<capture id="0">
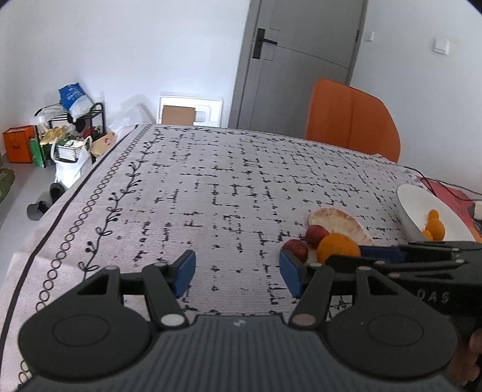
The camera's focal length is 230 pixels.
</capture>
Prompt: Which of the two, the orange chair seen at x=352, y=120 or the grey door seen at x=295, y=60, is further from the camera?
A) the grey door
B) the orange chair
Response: A)

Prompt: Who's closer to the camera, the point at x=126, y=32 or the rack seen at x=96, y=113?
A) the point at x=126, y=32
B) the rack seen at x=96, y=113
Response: A)

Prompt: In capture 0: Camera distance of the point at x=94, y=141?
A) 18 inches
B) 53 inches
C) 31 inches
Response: B)

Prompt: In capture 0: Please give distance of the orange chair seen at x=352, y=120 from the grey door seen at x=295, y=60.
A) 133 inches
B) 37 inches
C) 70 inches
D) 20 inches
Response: B)

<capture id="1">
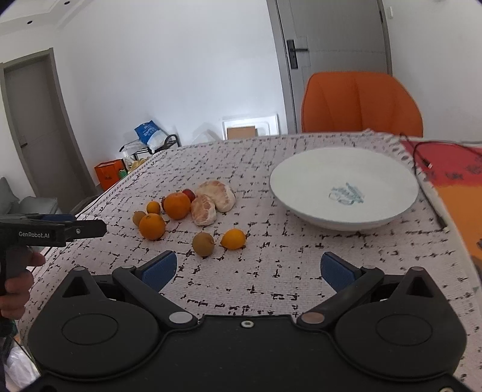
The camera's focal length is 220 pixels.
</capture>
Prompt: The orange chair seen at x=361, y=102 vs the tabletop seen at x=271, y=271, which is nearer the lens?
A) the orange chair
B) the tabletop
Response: B)

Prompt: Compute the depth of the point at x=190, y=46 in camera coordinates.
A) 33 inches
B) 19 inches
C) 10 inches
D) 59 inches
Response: D)

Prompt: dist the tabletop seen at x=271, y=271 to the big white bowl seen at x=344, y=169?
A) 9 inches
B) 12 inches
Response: A)

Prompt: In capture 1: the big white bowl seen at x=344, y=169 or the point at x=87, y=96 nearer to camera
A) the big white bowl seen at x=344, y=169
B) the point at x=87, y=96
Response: A)

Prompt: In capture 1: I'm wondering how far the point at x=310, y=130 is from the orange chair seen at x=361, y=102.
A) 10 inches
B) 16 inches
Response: A)

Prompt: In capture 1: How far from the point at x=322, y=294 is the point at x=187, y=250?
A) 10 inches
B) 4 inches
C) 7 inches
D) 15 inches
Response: C)

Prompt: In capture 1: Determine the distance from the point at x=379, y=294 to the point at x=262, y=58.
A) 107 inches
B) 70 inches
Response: B)

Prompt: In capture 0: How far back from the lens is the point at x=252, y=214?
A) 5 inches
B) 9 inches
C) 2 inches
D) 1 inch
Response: B)

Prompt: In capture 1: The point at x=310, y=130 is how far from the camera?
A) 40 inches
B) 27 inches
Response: B)

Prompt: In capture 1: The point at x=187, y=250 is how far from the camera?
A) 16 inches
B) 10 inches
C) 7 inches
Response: B)

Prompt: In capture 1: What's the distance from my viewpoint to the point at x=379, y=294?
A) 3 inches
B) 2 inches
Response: A)

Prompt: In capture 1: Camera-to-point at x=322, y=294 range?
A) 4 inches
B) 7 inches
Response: B)

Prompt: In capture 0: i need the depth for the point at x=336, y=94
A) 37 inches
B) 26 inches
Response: B)

